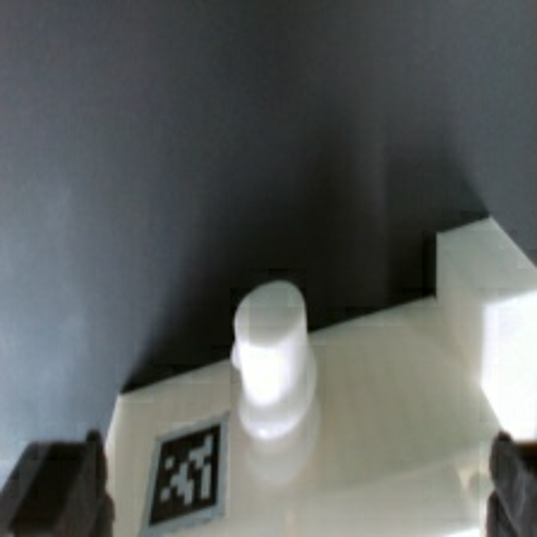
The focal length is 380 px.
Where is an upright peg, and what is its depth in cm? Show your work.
Location: (272, 360)
Edges: (236, 365), (312, 356)
Size in the image = √((312 − 236)² + (365 − 356)²) = 77 px
Real size ≈ 2.1 cm
Depth = focal length × real size / size in the image = 380 × 2.1 / 77 = 10.4 cm
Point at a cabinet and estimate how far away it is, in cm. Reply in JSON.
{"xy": [384, 360], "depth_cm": 12.7}
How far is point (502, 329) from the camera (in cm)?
11.1
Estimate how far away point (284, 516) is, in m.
0.102
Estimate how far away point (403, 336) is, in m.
0.132
